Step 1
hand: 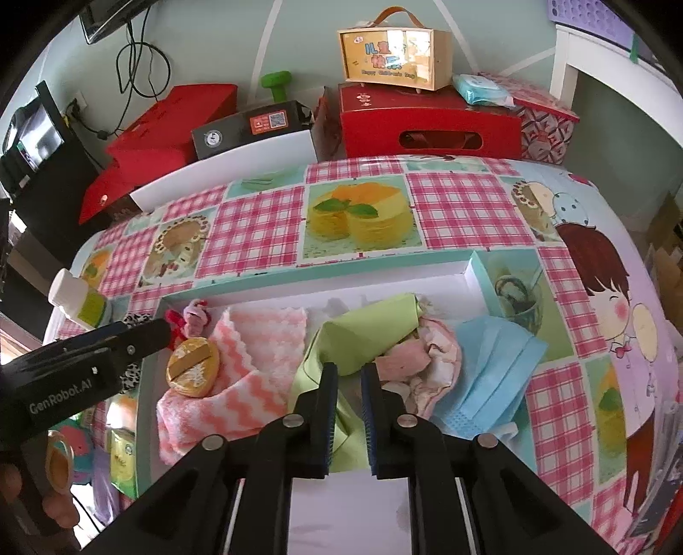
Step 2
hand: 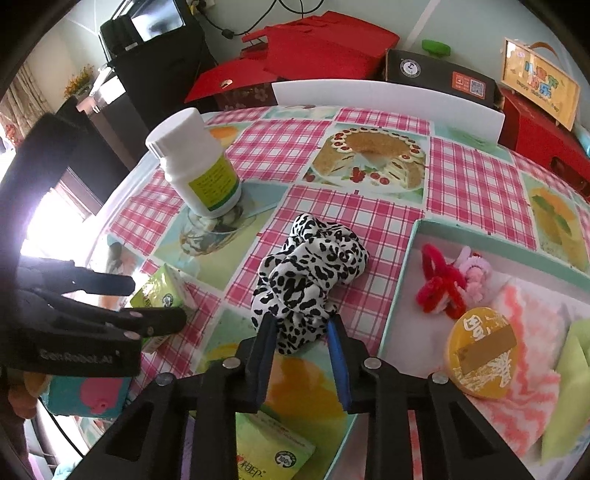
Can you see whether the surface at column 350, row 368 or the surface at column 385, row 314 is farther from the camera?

The surface at column 385, row 314

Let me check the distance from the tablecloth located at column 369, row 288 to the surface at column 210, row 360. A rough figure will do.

5 inches

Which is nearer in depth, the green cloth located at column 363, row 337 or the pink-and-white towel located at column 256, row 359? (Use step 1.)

The green cloth

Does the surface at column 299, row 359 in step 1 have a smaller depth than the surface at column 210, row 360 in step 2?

No

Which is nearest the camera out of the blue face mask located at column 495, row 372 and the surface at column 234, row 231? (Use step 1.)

The blue face mask located at column 495, row 372

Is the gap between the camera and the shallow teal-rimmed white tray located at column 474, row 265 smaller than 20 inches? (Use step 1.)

Yes

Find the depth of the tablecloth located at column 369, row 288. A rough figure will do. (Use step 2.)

6 inches

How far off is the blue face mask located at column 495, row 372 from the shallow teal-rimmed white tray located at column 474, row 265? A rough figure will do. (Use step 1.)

4 inches

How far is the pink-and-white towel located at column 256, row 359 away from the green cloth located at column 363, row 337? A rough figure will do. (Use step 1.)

3 inches

